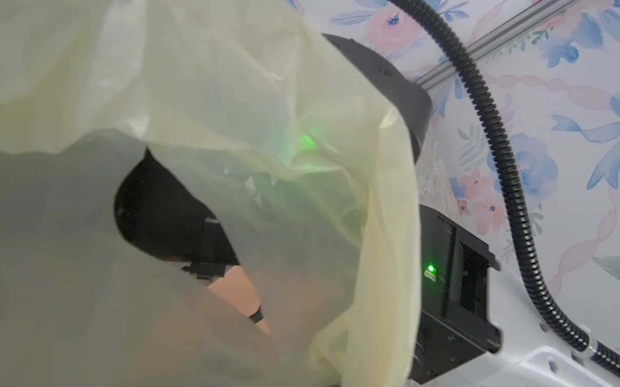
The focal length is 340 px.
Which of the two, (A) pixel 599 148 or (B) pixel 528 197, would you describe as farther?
(B) pixel 528 197

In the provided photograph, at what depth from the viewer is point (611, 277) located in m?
0.59

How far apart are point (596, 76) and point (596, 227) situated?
0.931 ft

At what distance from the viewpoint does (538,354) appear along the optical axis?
16.9cm

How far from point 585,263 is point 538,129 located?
0.891 ft

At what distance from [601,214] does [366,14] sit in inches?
22.81

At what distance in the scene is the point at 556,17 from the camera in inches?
25.32

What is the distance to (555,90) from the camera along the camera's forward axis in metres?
0.65

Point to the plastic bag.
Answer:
(192,56)

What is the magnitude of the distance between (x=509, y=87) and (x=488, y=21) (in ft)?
0.49

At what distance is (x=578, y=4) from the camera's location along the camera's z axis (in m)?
0.61

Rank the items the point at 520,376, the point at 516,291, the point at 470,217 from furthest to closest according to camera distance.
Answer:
the point at 470,217 → the point at 516,291 → the point at 520,376

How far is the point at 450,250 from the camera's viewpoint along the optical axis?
0.612 ft

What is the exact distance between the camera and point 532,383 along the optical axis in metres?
0.17

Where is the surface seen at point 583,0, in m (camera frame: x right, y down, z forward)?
(0.568, -0.375, 0.607)

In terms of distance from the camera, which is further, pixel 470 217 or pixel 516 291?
pixel 470 217

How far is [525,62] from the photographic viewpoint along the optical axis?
27.29 inches

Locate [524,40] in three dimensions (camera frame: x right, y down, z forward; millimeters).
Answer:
(487, -326, 691)
